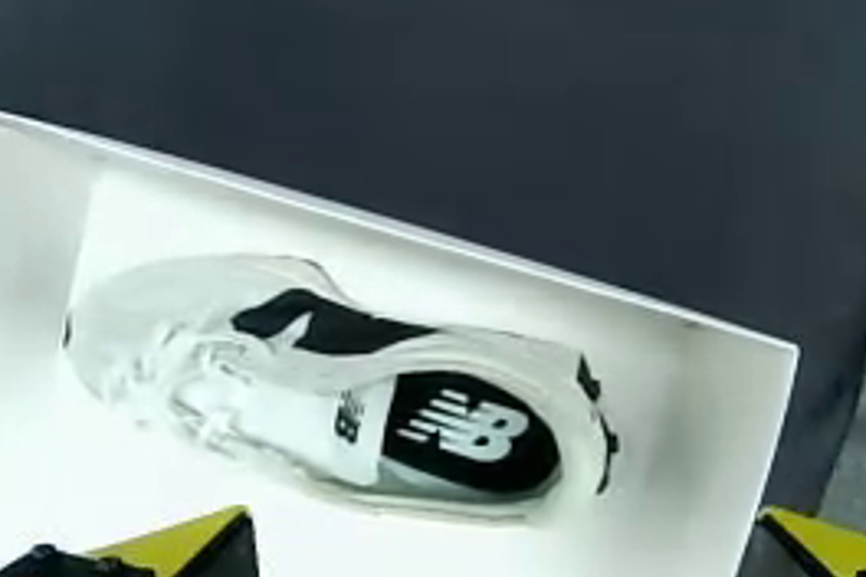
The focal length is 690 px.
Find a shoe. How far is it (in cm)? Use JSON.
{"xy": [234, 349], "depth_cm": 29.1}
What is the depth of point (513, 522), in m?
0.291
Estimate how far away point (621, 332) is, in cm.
37.7
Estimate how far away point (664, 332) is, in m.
0.377
